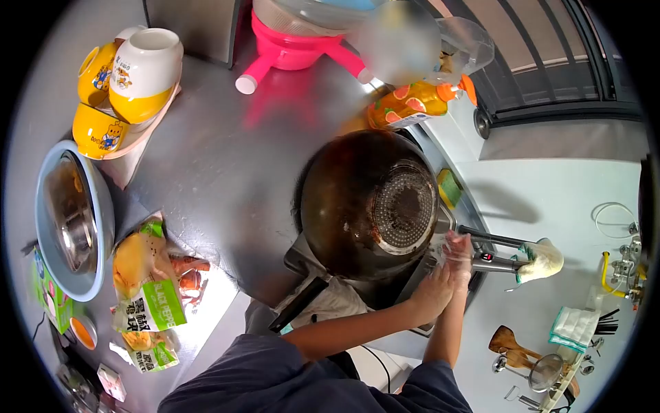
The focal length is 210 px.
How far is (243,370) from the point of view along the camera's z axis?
0.20 metres

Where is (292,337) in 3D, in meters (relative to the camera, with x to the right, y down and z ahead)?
(-0.066, 0.225, 0.313)

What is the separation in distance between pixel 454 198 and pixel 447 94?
15.13 inches

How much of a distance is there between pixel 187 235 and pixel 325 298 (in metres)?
0.35

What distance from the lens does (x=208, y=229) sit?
380 mm

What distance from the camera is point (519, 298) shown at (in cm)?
44.9

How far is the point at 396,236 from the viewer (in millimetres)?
370

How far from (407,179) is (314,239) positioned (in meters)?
0.21

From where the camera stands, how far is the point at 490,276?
0.66 meters

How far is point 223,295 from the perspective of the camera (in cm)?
40.0

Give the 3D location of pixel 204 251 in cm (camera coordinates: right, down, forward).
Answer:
(-26.0, 9.0, 37.5)

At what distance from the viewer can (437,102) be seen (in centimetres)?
39.3

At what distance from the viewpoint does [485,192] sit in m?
0.56

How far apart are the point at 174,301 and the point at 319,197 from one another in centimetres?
33.1

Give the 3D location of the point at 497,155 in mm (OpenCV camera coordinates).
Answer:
(480, -150, 459)

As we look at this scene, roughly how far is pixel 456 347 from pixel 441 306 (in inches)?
5.53

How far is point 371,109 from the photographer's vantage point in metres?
0.47
